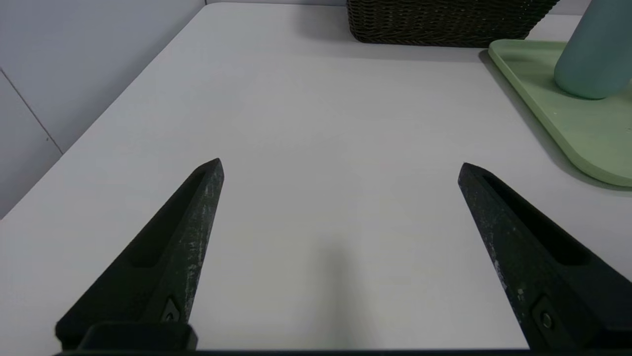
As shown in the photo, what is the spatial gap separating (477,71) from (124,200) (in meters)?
0.395

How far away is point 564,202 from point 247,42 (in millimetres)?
396

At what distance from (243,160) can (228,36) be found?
0.270 meters

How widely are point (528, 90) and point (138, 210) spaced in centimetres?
39.7

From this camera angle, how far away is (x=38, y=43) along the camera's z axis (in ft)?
0.842

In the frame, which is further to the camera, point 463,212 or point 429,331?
point 463,212

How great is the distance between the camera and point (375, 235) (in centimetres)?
21.0

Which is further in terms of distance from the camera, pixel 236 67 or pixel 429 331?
pixel 236 67

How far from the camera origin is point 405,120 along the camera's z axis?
30.6 cm

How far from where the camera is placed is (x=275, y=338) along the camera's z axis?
16.3 centimetres

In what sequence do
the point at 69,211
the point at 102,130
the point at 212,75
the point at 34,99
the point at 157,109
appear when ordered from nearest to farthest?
the point at 69,211
the point at 34,99
the point at 102,130
the point at 157,109
the point at 212,75

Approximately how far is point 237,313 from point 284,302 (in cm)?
2.6

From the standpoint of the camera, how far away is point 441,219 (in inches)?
8.67

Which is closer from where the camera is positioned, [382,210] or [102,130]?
[382,210]

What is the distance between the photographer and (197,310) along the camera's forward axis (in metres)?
0.172

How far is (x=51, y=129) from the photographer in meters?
0.272

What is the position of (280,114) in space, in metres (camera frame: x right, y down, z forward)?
(-0.034, -0.063, 0.309)

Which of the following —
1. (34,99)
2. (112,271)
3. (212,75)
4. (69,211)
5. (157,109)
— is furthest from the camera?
(212,75)

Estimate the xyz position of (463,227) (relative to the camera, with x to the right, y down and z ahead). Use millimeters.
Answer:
(101, 32, 216)

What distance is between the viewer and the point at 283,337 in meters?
0.163

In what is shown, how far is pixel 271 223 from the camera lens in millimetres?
215

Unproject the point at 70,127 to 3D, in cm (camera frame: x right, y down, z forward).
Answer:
(-22.8, -4.9, 29.2)

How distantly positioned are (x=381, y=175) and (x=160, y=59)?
317mm
